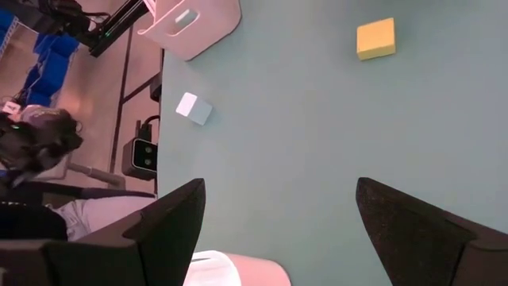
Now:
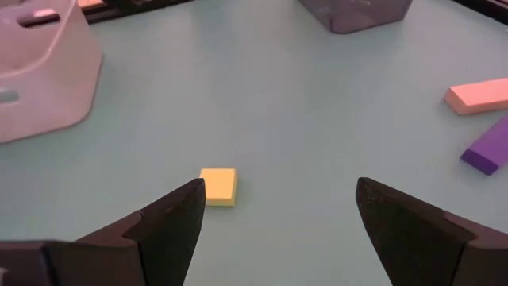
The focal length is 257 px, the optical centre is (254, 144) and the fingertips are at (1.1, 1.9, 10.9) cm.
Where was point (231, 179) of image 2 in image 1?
[391, 28]
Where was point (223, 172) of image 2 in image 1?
[382, 24]
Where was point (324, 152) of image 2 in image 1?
out of view
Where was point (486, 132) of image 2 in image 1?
out of view
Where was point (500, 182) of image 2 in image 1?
out of view
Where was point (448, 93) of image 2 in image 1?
out of view
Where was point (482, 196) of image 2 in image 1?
out of view
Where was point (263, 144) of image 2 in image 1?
out of view
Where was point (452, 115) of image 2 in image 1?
out of view
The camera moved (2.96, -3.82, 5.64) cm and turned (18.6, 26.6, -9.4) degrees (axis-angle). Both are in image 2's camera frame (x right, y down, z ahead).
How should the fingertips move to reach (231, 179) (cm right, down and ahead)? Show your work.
Match in image 1: (391, 28)
Lens distortion: small
Without the rotation = (391, 28) rotated by (-18.6, -26.6, 9.4) degrees = (263, 137)
Shift in y = 137 − 179 = -42 px
Pixels from centre = 137 − 144 = -7 px
Depth = (focal length × move down − pixels from centre × move ahead) ÷ shift = (257 × (-3.82) − (-7) × 5.64) ÷ (-42) = (-981.74 − (-39.48)) ÷ (-42) = -942.26 ÷ (-42) = 22.4 cm
Right of the camera = (x − centre x) × depth ÷ focal length = (231 − 254) × 22.4 ÷ 257 = -2.0 cm
Down from the camera = (y − centre y) × depth ÷ focal length = (179 − 144) × 22.4 ÷ 257 = 3.1 cm
From the fingertips = (right, down, depth) − fingertips = (-2.0, 3.1, 22.4) − (1.1, 1.9, 10.9) = (-3.1, 1.2, 11.5) cm
Between the fingers? no
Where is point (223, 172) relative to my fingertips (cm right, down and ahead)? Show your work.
Match in image 1: (382, 24)
Lens distortion: small
Without the rotation = (382, 24) rotated by (-18.6, -26.6, 9.4) degrees = (257, 132)
Shift in y = 132 − 172 = -40 px
Pixels from centre = 132 − 144 = -12 px
Depth = (focal length × move down − pixels from centre × move ahead) ÷ shift = (257 × (-3.82) − (-12) × 5.64) ÷ (-40) = (-981.74 − (-67.68)) ÷ (-40) = -914.06 ÷ (-40) = 22.9 cm
Right of the camera = (x − centre x) × depth ÷ focal length = (223 − 254) × 22.9 ÷ 257 = -2.8 cm
Down from the camera = (y − centre y) × depth ÷ focal length = (172 − 144) × 22.9 ÷ 257 = 2.5 cm
From the fingertips = (right, down, depth) − fingertips = (-2.8, 2.5, 22.9) − (1.1, 1.9, 10.9) = (-3.9, 0.6, 12.0) cm
Between the fingers? no
